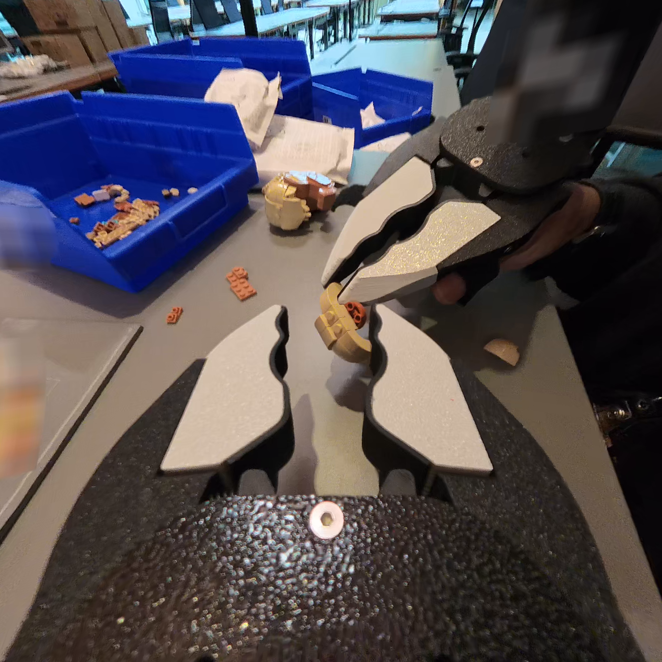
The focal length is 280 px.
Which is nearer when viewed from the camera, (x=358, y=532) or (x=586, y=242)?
(x=358, y=532)

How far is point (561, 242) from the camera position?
0.616 ft

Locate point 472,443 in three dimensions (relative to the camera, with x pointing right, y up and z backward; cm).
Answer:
(3.4, -2.7, -6.7)

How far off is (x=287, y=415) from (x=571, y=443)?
18.3cm

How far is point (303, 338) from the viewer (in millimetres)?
222

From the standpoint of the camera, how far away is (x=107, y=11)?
179.1cm

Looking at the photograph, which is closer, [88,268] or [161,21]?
[88,268]

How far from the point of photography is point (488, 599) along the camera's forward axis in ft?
0.134

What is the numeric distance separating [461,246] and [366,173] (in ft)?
1.069

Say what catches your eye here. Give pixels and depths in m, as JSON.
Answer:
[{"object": "tan dome", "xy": [501, 352], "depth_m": 0.195}, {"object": "blue bin", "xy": [161, 258], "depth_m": 0.264}]

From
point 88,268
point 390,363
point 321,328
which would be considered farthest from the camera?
point 88,268

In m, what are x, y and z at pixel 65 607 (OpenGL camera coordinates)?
(-0.041, -0.042, -0.043)

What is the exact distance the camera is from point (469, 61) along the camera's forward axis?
1.668 metres

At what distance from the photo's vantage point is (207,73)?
0.437m

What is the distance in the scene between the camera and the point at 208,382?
8.2 centimetres

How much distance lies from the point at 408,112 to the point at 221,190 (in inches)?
25.48

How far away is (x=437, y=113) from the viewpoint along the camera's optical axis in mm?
793

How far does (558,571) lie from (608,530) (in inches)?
5.80
